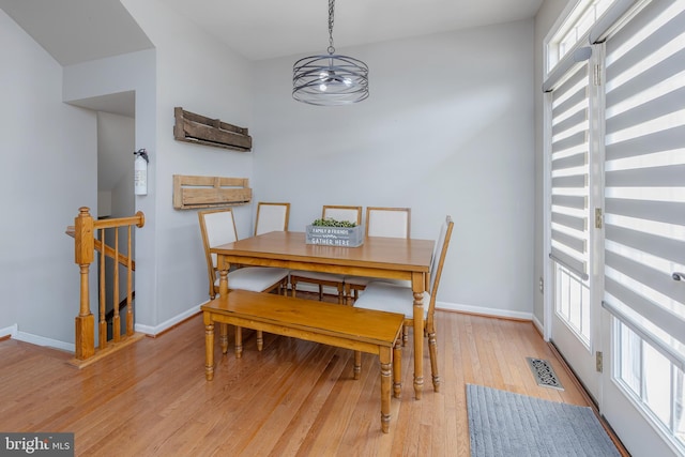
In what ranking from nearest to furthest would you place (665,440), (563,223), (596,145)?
(665,440), (596,145), (563,223)

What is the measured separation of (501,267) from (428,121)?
1.56 m

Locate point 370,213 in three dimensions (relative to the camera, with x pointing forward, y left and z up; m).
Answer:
(3.13, -0.28, 0.15)

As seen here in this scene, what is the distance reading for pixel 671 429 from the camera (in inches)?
47.7

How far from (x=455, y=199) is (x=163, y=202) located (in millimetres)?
2630

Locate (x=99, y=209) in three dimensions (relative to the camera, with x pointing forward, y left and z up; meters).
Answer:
(4.06, 3.08, 0.24)

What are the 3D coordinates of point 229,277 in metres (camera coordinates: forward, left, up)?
(2.58, 0.91, -0.40)

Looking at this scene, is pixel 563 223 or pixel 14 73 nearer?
pixel 563 223

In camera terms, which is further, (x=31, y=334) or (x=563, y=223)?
(x=31, y=334)

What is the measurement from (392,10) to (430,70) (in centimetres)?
67

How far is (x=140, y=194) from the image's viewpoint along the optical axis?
8.67ft

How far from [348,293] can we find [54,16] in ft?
10.6

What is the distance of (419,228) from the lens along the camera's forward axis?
325 centimetres

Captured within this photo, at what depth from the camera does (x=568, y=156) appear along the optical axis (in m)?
2.13

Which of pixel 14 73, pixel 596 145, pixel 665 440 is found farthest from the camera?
pixel 14 73

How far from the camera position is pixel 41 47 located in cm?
284

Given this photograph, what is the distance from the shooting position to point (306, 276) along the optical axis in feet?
9.35

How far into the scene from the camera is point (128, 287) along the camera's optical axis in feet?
8.77

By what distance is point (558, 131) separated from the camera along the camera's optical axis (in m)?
2.32

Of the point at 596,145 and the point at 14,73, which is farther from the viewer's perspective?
the point at 14,73

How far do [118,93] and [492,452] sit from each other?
3.61m

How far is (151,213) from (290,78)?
2.14 m

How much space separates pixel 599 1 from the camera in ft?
5.89
